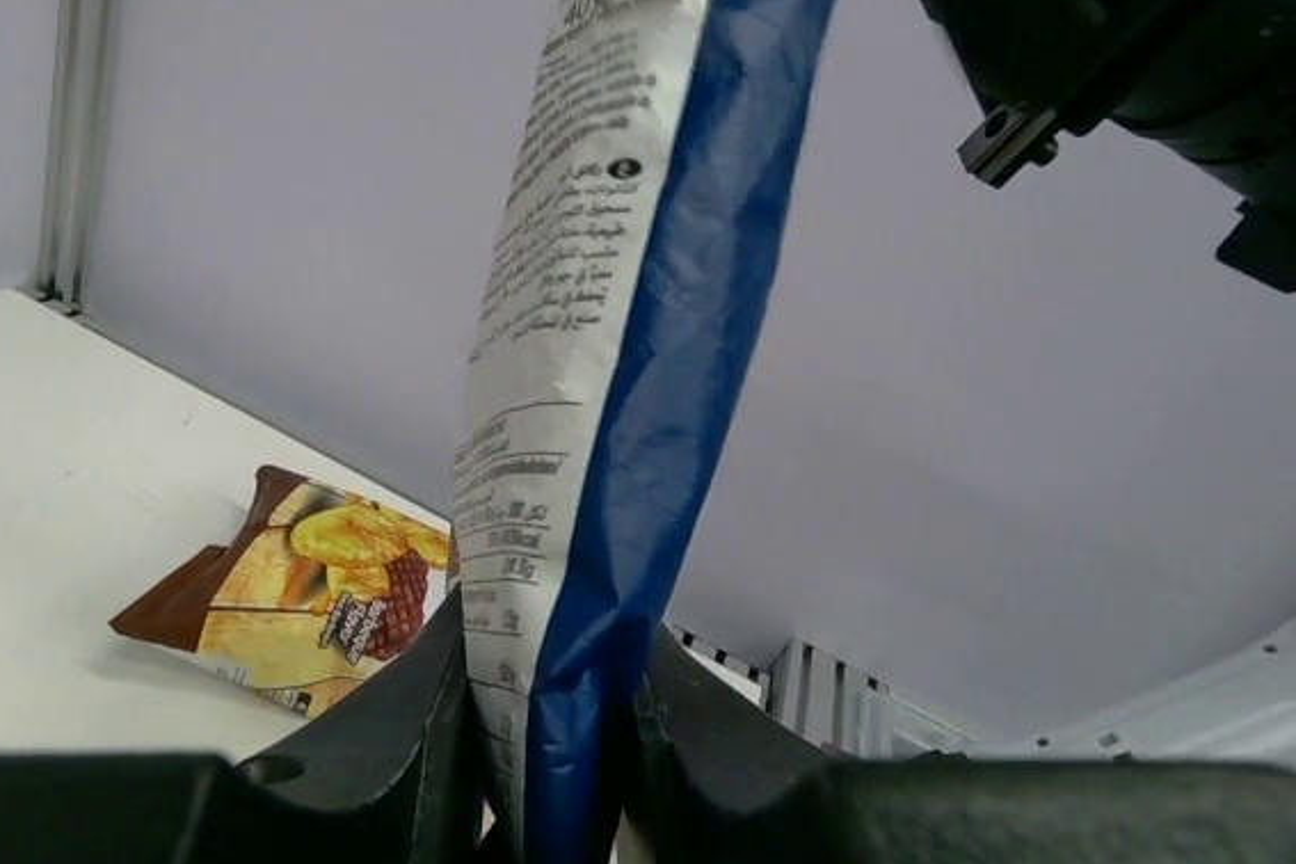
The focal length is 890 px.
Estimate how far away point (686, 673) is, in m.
0.10
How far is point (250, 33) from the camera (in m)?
0.68
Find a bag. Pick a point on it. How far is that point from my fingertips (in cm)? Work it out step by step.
Where the fingertips would meet: at (556, 608), depth: about 14.9 cm
Bag: at (664, 131), depth: about 10.0 cm
Forward = object depth - fingertip depth = 10.0 - 14.9 = -4.9 cm
Right of the fingertips: about 1.3 cm
Down from the fingertips: about -6.0 cm
Distance = sqrt(forward^2 + right^2 + down^2) = sqrt((-4.9)^2 + 1.3^2 + (-6.0)^2) = 7.9 cm
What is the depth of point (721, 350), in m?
0.10
